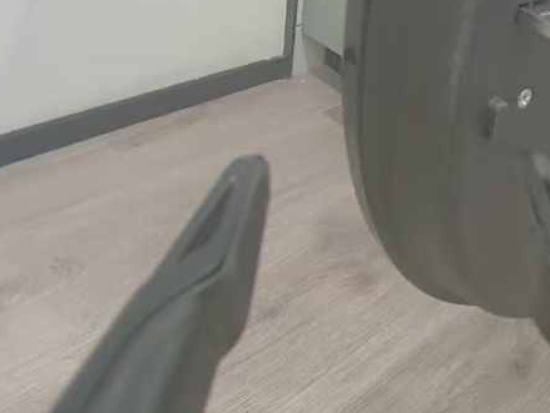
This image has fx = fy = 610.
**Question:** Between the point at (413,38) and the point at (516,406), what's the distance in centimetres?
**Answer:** It comes to 57.2cm.

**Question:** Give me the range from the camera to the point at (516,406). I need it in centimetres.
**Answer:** It's 63.0cm away.

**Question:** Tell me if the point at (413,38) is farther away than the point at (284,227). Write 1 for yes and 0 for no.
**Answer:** 0

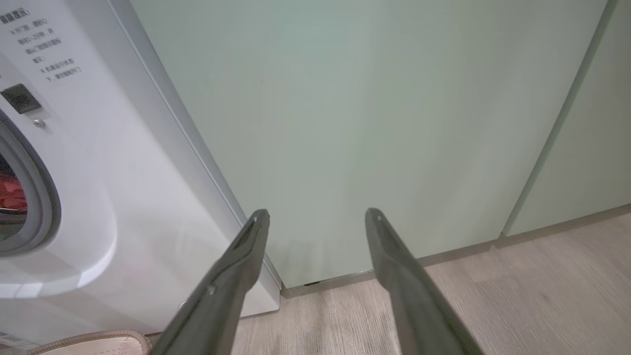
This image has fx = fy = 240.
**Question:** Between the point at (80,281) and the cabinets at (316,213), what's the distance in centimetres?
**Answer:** It comes to 38.3cm.

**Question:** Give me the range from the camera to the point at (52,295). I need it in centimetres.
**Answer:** It's 36.6cm away.

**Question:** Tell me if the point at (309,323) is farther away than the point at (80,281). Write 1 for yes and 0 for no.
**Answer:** 1

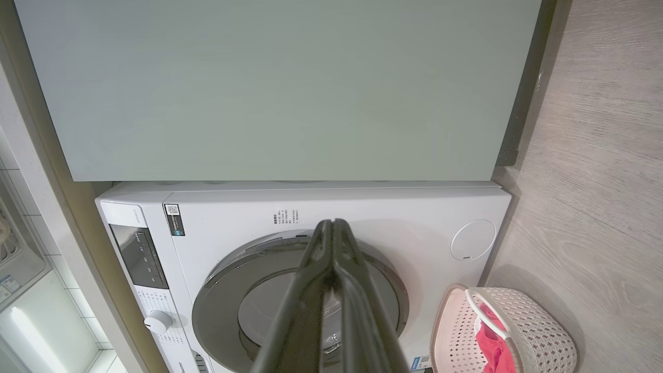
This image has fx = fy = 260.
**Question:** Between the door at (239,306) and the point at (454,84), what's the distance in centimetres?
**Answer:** It comes to 63.0cm.

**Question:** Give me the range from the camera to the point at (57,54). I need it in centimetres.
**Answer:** It's 35.3cm away.

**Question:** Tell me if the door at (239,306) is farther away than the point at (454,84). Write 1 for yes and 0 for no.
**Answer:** 1

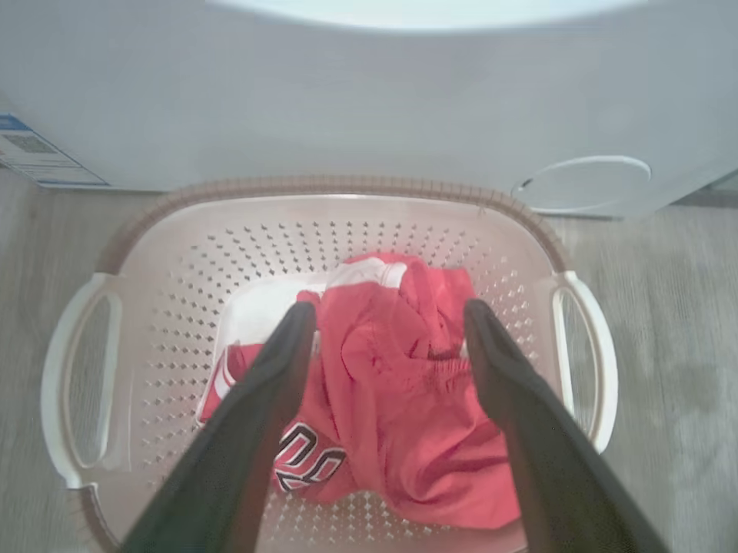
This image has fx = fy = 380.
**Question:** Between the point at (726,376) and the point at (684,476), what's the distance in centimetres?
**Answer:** It comes to 13.7cm.

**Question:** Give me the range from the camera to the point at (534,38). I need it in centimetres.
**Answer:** It's 19.6cm away.

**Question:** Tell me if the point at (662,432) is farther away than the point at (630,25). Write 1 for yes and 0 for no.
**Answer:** 1

